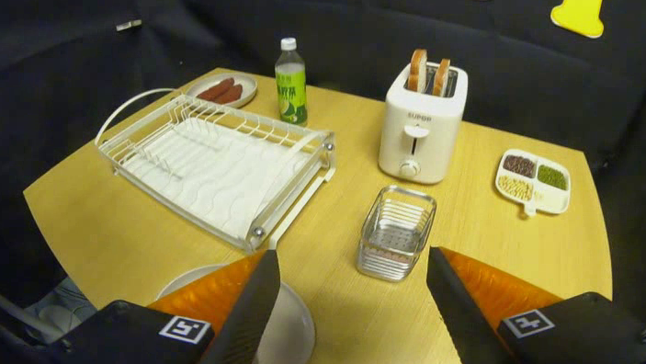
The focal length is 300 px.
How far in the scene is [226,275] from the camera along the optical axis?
0.414ft

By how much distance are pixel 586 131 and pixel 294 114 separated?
79.8 centimetres

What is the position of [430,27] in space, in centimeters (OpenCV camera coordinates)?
(24.6, -40.8, 57.8)

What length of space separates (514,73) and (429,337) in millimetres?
674

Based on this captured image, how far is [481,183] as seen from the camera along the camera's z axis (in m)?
0.483

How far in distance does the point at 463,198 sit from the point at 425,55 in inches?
11.51

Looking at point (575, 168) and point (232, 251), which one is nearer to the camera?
point (232, 251)

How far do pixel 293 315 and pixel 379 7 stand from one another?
72.3 centimetres

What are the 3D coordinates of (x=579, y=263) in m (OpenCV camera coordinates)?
(0.386, 0.171, 0.326)

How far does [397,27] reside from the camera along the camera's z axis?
0.610m

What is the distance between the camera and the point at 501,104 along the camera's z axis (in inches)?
25.67

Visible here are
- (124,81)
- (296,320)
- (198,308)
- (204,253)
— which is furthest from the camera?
(124,81)

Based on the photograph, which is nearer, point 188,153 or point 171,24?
point 188,153

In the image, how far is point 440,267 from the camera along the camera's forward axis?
0.132m

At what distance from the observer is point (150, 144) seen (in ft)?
1.903

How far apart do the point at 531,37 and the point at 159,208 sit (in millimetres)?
874

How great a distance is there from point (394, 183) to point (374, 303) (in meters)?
0.242

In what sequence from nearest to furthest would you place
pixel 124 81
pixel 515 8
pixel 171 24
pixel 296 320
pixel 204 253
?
pixel 296 320 < pixel 204 253 < pixel 515 8 < pixel 171 24 < pixel 124 81

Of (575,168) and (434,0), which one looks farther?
(434,0)

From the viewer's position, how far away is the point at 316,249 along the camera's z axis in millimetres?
417

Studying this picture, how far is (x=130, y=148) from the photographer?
57.0cm

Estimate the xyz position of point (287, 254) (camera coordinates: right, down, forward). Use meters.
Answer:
(-0.051, 0.117, 0.413)

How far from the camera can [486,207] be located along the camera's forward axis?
0.443 metres
